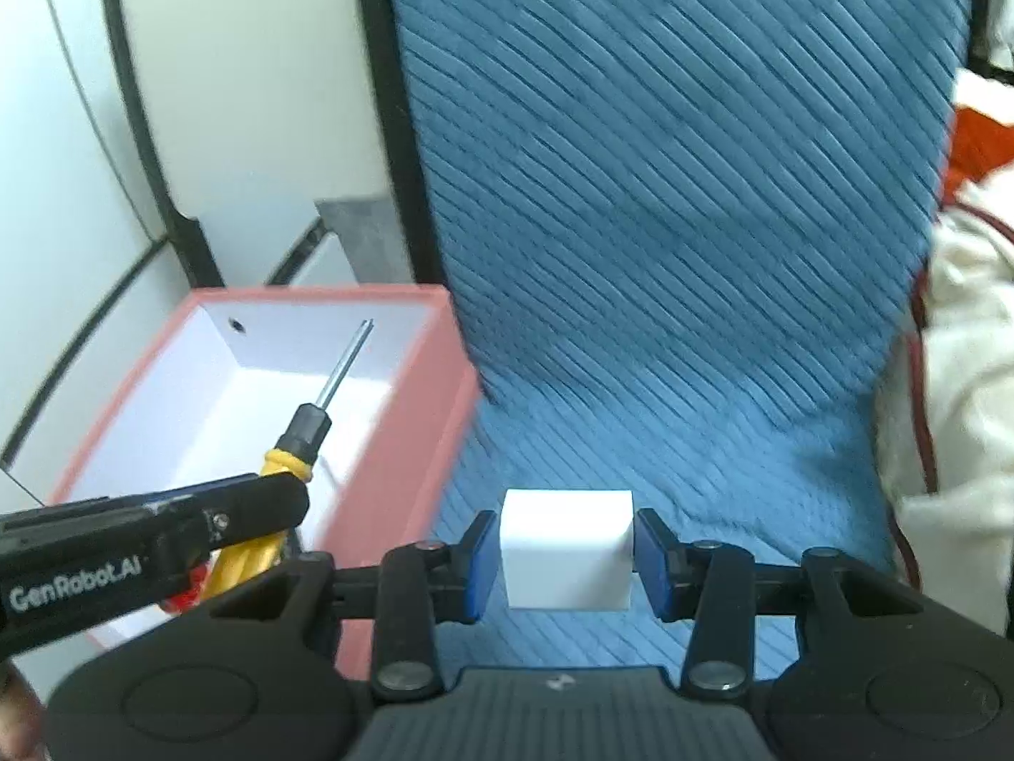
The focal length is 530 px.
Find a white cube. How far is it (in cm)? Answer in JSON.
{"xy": [566, 558], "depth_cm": 13.8}
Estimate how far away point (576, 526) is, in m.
0.139
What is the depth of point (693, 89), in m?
0.282
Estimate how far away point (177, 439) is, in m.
0.461
